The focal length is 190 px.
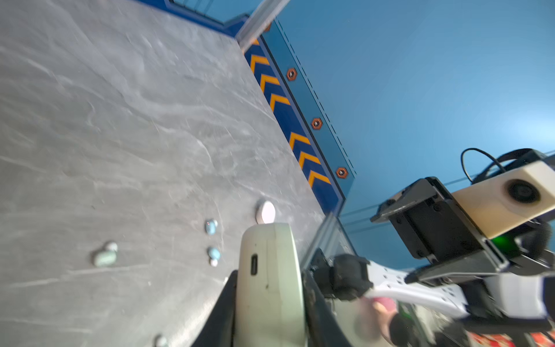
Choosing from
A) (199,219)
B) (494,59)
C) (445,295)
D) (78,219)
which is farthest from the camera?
(494,59)

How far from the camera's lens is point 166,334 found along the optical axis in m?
0.263

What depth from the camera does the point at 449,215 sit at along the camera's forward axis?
20.8 centimetres

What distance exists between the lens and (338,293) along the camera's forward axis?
447mm

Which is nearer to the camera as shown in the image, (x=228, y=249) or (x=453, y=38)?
(x=228, y=249)

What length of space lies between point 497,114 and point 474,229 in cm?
51.9

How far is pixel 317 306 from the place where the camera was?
7.0 centimetres

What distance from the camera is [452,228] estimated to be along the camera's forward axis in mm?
207

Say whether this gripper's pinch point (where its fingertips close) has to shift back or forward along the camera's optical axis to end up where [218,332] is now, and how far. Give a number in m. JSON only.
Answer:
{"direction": "back", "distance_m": 0.034}

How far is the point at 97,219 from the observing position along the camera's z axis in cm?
25.4

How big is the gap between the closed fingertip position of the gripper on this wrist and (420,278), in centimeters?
16.1

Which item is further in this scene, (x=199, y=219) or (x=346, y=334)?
(x=346, y=334)

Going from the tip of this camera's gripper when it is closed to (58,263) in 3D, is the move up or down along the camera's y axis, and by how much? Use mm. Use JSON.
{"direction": "down", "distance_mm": 47}

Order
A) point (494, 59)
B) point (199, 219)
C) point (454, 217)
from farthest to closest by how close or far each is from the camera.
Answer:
point (494, 59) > point (199, 219) > point (454, 217)

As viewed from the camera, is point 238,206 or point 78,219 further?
point 238,206

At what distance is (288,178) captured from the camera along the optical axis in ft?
2.089

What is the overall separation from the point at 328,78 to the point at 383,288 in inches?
23.28

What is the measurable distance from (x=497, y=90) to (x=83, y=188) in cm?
87.8

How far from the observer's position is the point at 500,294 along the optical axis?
1.059 ft

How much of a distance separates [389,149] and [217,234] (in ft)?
1.922

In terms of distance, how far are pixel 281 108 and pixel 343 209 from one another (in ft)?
1.474

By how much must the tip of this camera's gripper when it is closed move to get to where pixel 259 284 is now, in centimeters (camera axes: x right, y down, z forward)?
(-0.3, -1.0, -2.1)

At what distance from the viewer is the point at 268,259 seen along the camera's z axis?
3.17 inches

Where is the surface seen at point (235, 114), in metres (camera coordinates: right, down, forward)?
(-0.100, -0.147, 0.553)

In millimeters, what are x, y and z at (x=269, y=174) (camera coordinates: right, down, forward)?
(-2, 14, 570)

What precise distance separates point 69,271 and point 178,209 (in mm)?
143

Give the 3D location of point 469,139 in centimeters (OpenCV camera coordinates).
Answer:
(55.2, -7.8, 54.0)
